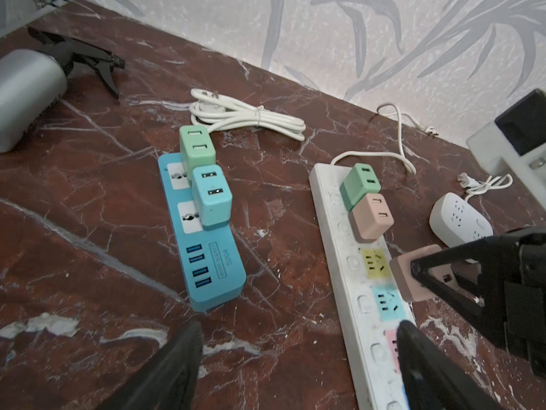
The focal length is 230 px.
(1) If this image were spun half a turn, would the gripper appear right of the small blue power strip at <210, 261>?
Solution: No
(2) In a horizontally mirrored copy of this shot, the long white power strip at <372, 308> sits on which side of the small blue power strip at <210, 261>, right or left?
Solution: Left
(3) Of right or left, which half of the picture contains the long white power strip at <372, 308>?
Solution: Right
